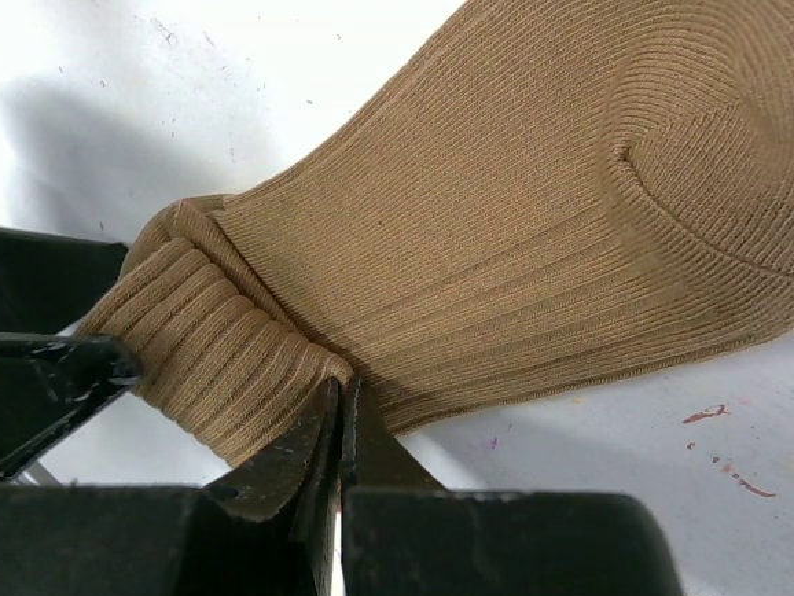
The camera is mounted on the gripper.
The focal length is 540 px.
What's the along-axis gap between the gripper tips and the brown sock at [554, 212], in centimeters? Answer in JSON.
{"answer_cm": 0.8}
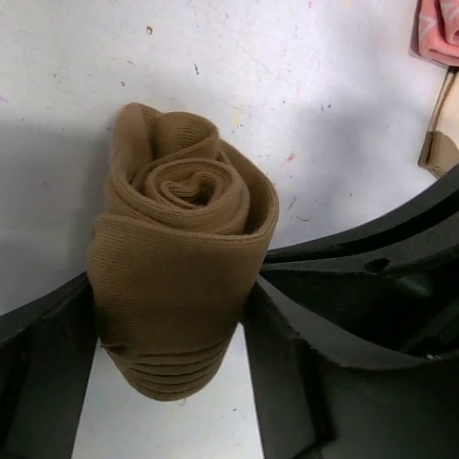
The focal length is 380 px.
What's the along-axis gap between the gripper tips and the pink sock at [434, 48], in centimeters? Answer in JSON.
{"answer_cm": 17.0}
